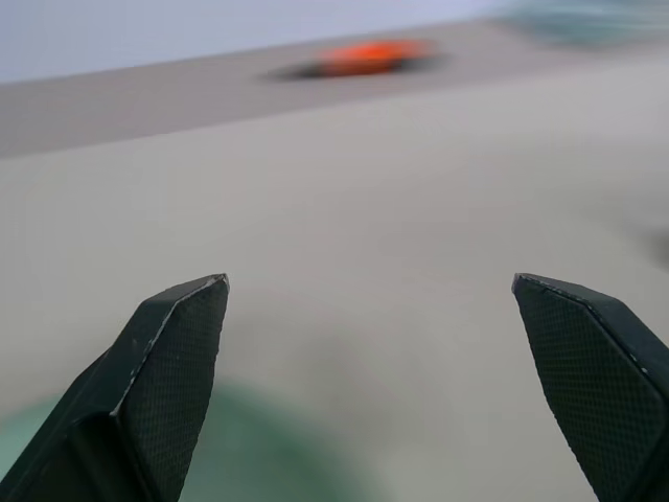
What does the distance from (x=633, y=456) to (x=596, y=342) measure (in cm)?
1.8

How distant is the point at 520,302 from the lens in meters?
0.100

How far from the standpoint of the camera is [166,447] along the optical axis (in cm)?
6.6

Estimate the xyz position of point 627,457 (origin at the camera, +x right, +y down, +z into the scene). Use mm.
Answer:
(45, 32, 63)

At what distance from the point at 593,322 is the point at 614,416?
0.60 inches

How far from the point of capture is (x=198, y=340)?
0.268 feet

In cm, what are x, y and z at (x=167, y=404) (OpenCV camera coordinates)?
(-2.8, 2.5, 6.7)

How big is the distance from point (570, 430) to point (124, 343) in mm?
82

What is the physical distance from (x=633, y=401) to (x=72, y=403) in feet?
0.270

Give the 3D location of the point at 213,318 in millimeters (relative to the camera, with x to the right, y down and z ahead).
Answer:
(-27, 15, 92)

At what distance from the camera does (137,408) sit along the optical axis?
0.059 m

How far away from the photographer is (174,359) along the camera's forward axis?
70mm

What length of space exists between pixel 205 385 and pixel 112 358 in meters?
0.026

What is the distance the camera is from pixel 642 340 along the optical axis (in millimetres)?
65

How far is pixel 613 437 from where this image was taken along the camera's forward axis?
0.216ft

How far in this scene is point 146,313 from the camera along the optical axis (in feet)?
0.235

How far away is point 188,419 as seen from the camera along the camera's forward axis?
75mm
